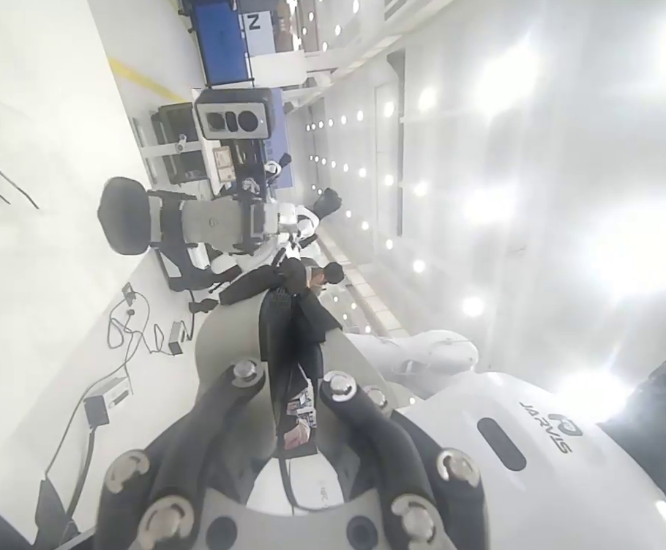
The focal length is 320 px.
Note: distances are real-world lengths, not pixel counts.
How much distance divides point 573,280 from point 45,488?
15.587 ft

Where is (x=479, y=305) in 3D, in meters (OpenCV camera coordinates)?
(2.124, 0.482, 5.069)

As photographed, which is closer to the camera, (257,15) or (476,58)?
(476,58)

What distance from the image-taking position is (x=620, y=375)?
372.4 cm

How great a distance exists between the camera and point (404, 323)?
5954mm

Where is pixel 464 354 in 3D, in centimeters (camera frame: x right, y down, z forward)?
(23.1, 14.8, 60.6)

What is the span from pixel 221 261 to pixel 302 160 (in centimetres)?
435.8

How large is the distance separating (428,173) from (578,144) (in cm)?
207.3

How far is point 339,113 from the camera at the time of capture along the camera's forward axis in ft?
22.125

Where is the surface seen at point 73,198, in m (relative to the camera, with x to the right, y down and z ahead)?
(-0.353, -0.102, 0.416)

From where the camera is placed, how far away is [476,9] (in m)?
4.615

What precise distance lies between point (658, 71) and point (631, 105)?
0.857 ft

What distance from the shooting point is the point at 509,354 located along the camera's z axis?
4769mm

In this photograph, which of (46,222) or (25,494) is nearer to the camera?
(46,222)

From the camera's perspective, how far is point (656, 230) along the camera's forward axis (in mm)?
3367

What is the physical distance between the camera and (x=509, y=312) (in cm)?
470.6

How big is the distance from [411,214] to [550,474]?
5.920 metres

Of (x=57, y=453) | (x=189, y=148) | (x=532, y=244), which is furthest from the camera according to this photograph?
(x=532, y=244)

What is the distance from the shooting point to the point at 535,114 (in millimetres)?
4163

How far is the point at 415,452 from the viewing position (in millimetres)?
72

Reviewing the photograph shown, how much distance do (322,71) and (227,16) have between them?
1.883 m

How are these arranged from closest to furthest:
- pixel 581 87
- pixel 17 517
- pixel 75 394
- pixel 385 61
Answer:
1. pixel 17 517
2. pixel 75 394
3. pixel 581 87
4. pixel 385 61

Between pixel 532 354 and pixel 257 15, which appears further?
pixel 257 15
